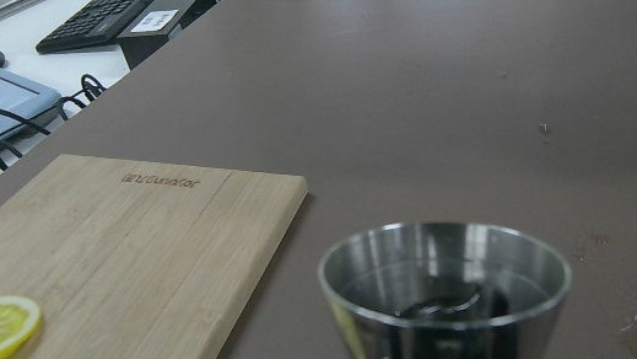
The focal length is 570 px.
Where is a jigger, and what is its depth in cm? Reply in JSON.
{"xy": [444, 307], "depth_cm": 12.7}
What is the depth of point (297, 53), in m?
0.684
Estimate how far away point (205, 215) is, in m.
0.429
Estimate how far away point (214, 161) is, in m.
0.516
